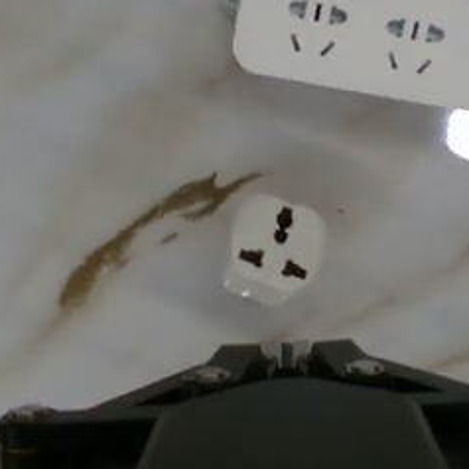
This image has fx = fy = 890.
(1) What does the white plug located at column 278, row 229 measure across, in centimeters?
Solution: 3.9
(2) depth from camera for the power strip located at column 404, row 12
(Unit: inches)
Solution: 14.6
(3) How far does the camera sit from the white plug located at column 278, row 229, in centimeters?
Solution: 38.1
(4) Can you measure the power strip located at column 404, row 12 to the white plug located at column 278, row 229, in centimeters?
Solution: 10.6
